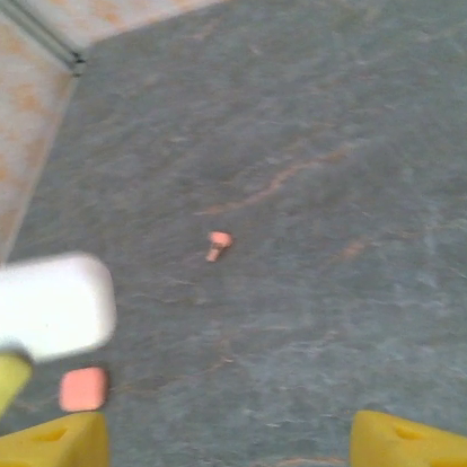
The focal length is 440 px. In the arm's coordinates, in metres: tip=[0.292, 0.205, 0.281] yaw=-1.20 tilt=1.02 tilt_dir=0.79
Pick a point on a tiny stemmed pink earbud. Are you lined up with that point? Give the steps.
Tiny stemmed pink earbud: pixel (219, 243)
Spot straight below the gripper: (444, 456)
Error right in the picture ≈ -0.166 m
Error up in the picture ≈ 0.201 m
Picture right, in the arm's axes = (cos(yaw), sin(yaw)) = (cos(-1.20), sin(-1.20)) = (0.362, -0.932)
Picture up, in the arm's axes = (-sin(yaw), cos(yaw)) = (0.932, 0.362)
Move = error right × picture right + error up × picture up = -0.166 × (0.362, -0.932) + 0.201 × (0.932, 0.362) = (0.127, 0.227) m
Target = tip + move = (0.292, 0.205) + (0.127, 0.227) = (0.419, 0.432) m
Length of the move = √(0.127² + 0.227²) = 0.260 m
Lined up (within 0.02 m)? 0.260 ≥ 0.02, so no
